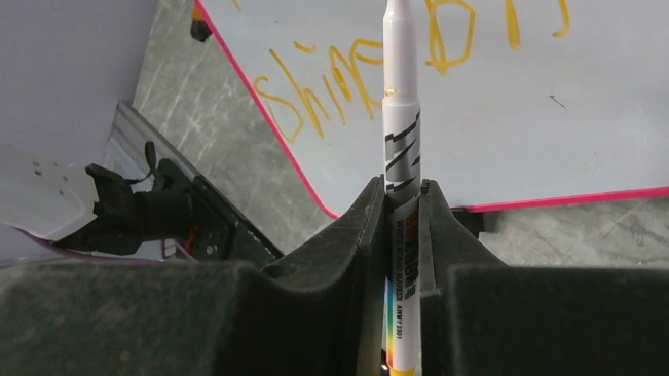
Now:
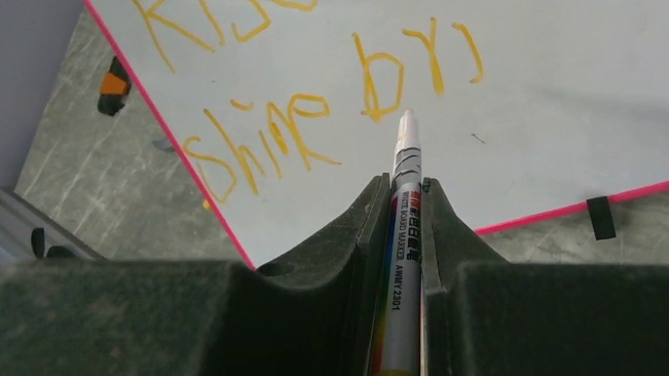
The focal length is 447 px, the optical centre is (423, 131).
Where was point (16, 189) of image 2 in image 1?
[134, 104]
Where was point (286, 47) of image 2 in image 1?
out of view
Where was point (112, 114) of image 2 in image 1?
[203, 40]
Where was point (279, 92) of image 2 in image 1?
[340, 36]
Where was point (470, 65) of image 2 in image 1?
[554, 15]
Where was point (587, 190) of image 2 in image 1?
out of view
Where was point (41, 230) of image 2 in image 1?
[152, 144]
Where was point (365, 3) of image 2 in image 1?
out of view
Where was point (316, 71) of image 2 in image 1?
[378, 14]
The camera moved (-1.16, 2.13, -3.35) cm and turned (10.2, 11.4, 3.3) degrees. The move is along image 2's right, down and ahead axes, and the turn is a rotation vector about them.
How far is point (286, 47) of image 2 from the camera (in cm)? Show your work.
Same point in image 1: out of view, so can't triangulate
Depth ≈ 30.1 cm
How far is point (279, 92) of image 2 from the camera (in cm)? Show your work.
Same point in image 1: (340, 36)
Lens distortion: small
With the camera's turn undone = (340, 36) rotated by (-10.2, -11.4, -3.3) degrees = (243, 122)
Shift in x = 243 - 279 = -36 px
Pixels from centre = 243 - 423 = -180 px
Depth = (focal length · move right - pixels from centre · move ahead) / shift = (447 · (-1.16) - (-180) · (-3.35)) / (-36) = (-518.52 - 603) / (-36) = -1121.52 / (-36) = 31.2 cm
